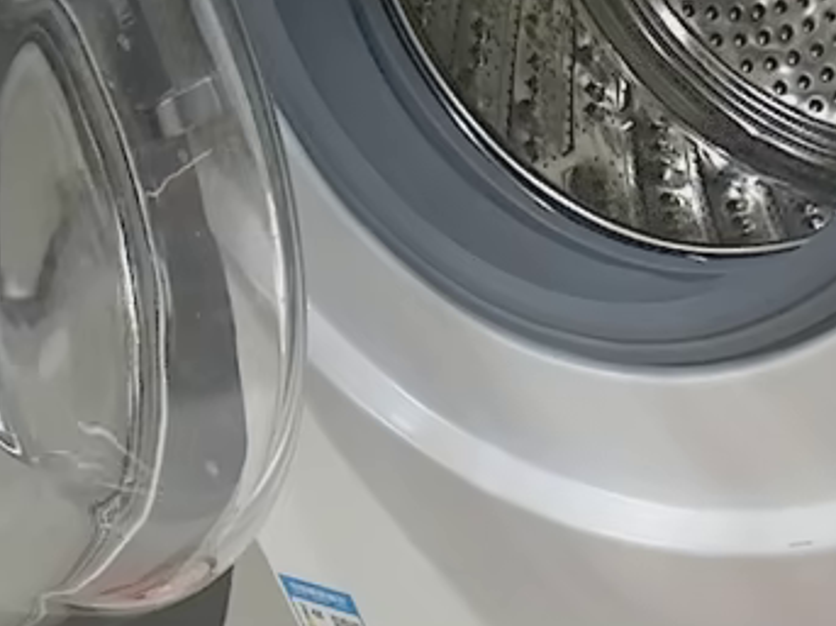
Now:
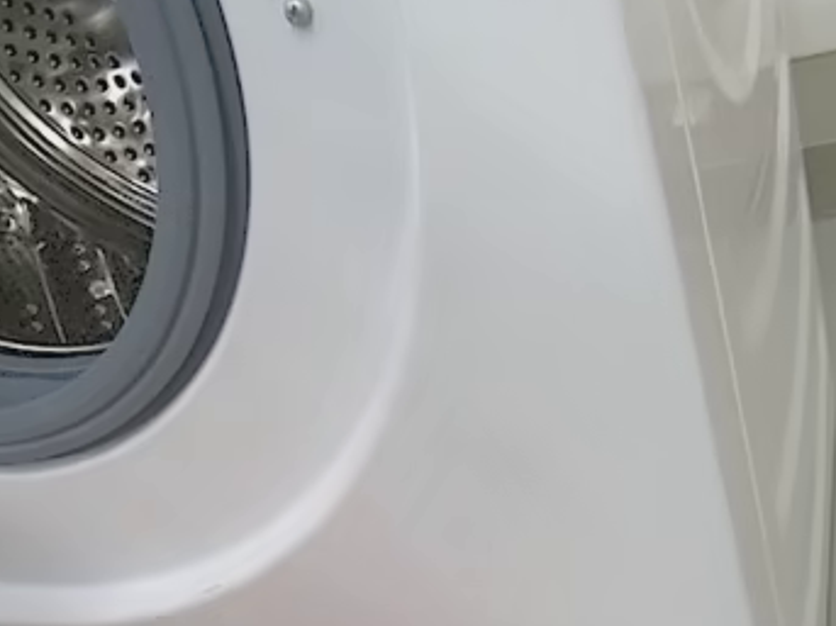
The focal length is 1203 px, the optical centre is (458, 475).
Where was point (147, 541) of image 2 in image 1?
[736, 470]
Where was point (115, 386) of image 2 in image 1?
[769, 301]
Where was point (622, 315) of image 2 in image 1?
out of view
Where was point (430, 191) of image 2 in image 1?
out of view
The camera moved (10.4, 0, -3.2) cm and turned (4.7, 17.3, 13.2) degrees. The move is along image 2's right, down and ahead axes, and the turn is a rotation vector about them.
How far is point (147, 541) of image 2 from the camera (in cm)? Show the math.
In image 1: (736, 470)
Lens distortion: small
Without the rotation = (736, 470) rotated by (-4.7, -17.3, -13.2) degrees = (374, 547)
Shift in x = 374 - 147 = 227 px
Pixels from centre = 374 - 458 = -84 px
Depth = (focal length * move right - pixels from centre * move ahead) / shift = (1203 * 10.4 - (-84) * (-3.2)) / 227 = (12511.2 - 268.8) / 227 = 12242.4 / 227 = 53.9 cm
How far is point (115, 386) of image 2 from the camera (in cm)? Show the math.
In image 1: (769, 301)
Lens distortion: small
Without the rotation = (769, 301) rotated by (-4.7, -17.3, -13.2) degrees = (366, 381)
Shift in x = 366 - 115 = 251 px
Pixels from centre = 366 - 458 = -92 px
Depth = (focal length * move right - pixels from centre * move ahead) / shift = (1203 * 10.4 - (-92) * (-3.2)) / 251 = (12511.2 - 294.4) / 251 = 12216.8 / 251 = 48.7 cm
